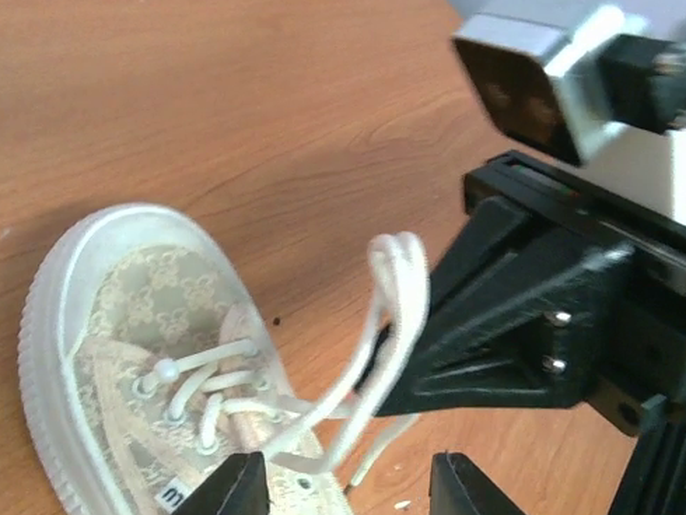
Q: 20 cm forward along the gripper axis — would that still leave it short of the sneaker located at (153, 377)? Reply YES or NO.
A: NO
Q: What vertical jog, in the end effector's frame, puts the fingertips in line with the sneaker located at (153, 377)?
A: down: 4.3 cm
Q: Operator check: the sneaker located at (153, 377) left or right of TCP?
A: left
